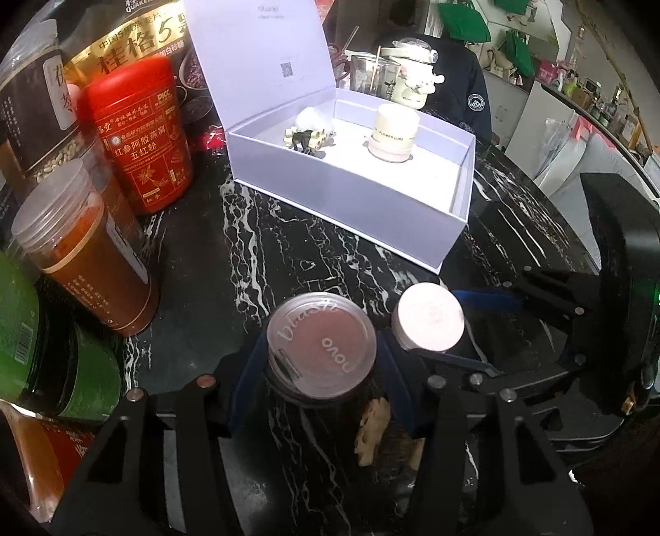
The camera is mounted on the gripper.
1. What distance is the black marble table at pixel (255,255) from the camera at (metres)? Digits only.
0.198
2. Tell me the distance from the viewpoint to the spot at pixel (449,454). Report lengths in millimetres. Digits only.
43
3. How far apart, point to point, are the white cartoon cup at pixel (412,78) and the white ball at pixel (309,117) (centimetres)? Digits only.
29.4
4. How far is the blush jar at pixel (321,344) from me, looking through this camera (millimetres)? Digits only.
117
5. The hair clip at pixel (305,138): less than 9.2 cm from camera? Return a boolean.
false
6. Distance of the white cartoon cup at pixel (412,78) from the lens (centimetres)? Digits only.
37.5
